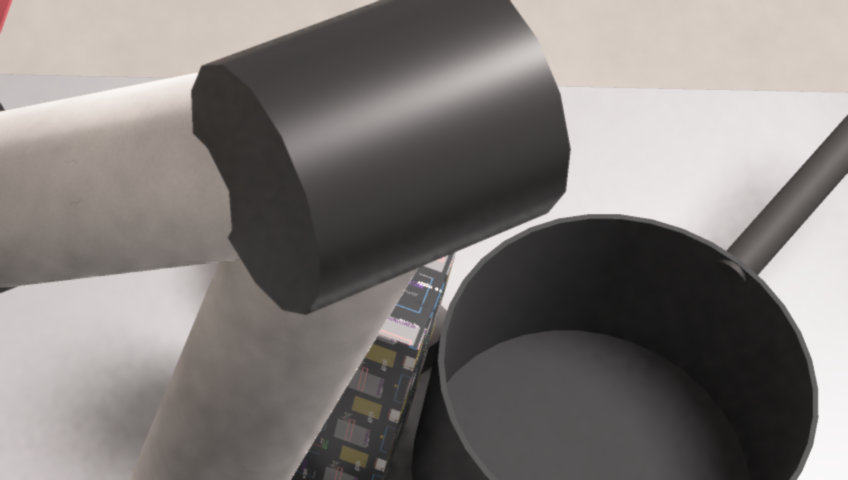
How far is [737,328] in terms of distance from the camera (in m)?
1.305

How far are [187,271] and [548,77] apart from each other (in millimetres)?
673

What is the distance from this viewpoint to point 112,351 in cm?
131.9

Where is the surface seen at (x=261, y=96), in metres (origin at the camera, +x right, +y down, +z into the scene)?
(-0.047, -0.041, 0.682)

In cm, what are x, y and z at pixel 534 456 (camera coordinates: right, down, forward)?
(6.1, 12.0, 131.8)

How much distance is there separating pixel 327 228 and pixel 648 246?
0.633 meters

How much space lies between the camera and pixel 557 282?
4.338ft

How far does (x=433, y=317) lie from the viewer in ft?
3.900

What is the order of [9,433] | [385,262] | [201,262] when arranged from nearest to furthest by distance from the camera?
[385,262] → [201,262] → [9,433]

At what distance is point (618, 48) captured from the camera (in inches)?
97.00

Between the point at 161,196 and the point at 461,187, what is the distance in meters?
0.107

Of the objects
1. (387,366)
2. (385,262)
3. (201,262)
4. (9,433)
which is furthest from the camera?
(9,433)

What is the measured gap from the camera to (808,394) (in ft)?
4.078

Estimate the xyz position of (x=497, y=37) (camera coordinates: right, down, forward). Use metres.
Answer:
(0.022, -0.060, 0.707)

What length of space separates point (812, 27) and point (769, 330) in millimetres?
1290

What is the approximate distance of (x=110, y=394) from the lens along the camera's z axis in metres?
1.304

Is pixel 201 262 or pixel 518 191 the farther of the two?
pixel 201 262

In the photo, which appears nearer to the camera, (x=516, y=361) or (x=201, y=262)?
(x=201, y=262)

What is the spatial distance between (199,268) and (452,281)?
14.6 cm

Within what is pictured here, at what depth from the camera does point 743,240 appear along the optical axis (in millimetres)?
1283

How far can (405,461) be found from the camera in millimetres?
1309

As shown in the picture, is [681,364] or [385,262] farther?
[681,364]

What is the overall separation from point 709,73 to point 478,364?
1174mm
